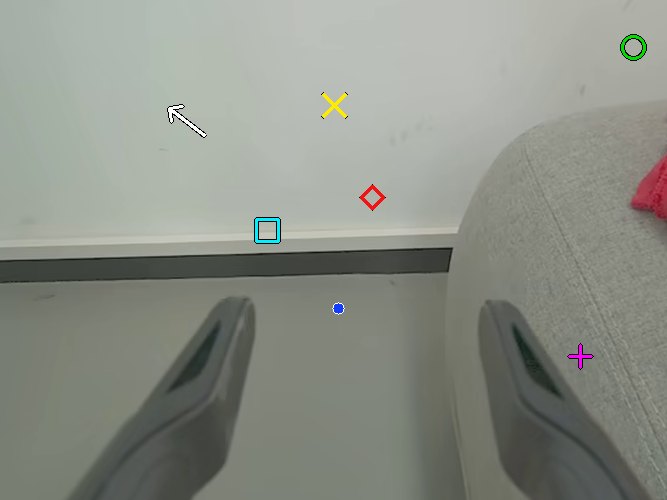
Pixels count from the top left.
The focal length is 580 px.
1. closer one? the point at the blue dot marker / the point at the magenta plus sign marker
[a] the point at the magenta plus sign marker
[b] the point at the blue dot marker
a
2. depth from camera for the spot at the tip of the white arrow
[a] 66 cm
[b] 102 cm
a
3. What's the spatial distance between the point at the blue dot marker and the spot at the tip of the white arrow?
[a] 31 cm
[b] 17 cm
a
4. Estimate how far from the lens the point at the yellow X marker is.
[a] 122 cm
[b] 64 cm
b
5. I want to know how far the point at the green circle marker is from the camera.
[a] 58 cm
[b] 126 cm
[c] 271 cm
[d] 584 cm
a
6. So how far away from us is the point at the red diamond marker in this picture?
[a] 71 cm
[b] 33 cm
a
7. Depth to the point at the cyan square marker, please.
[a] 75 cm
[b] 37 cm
a
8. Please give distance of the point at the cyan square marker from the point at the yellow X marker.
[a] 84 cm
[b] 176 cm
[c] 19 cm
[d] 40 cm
c
